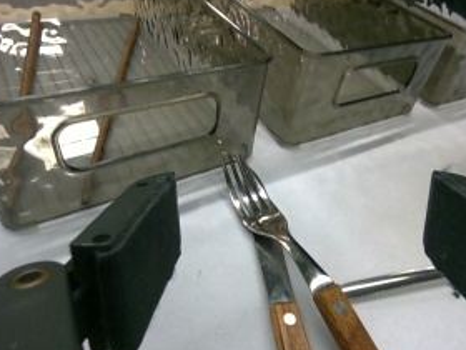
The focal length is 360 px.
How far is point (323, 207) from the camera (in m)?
0.234
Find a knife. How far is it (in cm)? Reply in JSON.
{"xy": [285, 315], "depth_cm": 16.7}
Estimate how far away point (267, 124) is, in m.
0.279
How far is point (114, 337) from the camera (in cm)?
6.8
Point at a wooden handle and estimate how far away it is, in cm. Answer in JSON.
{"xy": [337, 310], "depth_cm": 16.1}
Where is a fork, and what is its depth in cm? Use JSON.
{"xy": [260, 215], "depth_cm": 21.5}
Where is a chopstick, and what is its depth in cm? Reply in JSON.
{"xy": [130, 40], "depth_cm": 33.4}
